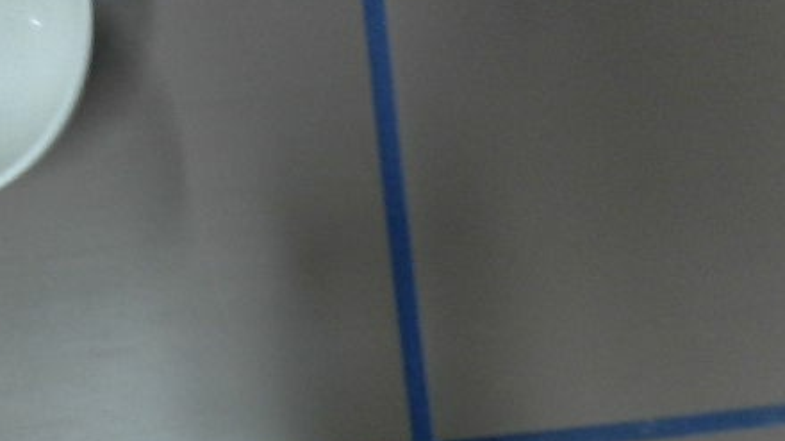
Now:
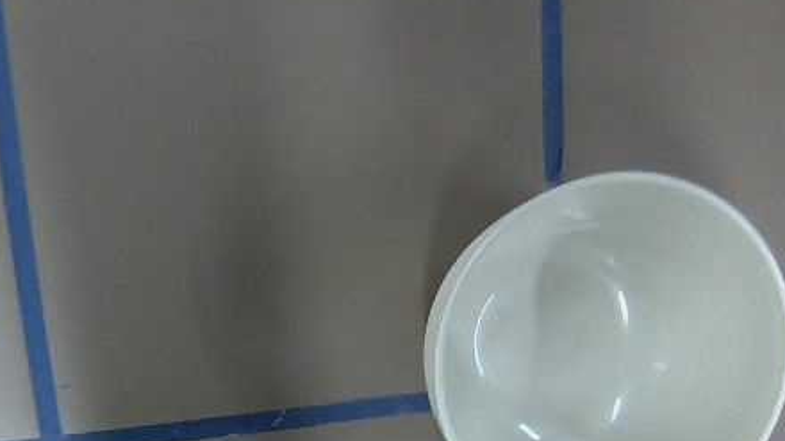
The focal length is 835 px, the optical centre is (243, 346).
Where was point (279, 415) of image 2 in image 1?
[650, 427]
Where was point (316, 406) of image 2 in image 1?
[689, 418]
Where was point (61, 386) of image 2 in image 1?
[436, 395]
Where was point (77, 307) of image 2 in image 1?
[456, 320]
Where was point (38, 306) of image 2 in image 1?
[419, 318]
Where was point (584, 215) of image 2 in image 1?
out of view
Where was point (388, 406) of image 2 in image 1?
[764, 419]
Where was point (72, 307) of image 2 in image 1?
[451, 320]
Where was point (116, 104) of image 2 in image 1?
[505, 124]
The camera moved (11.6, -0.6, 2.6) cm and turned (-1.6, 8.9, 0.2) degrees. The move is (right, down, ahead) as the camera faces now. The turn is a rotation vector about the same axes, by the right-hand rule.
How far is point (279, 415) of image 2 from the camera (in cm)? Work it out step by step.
In image 1: (650, 427)
Lens distortion: small
Corrected for the turn = (650, 427) rotated by (1.6, -8.9, -0.2) degrees = (499, 398)
Disparity in x = 499 − 279 = 220 px
Pixels from centre = 499 − 243 = 256 px
Depth = (focal length × move right − pixels from centre × move ahead) ÷ disparity = (835 × 11.6 − 256 × 2.6) ÷ 220 = (9686 − 665.6) ÷ 220 = 9020.4 ÷ 220 = 41.0 cm
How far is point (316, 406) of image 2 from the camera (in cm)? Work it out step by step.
In image 1: (689, 418)
Lens distortion: small
Corrected for the turn = (689, 418) rotated by (1.6, -8.9, -0.2) degrees = (533, 389)
Disparity in x = 533 − 316 = 217 px
Pixels from centre = 533 − 243 = 290 px
Depth = (focal length × move right − pixels from centre × move ahead) ÷ disparity = (835 × 11.6 − 290 × 2.6) ÷ 217 = (9686 − 754) ÷ 217 = 8932 ÷ 217 = 41.2 cm
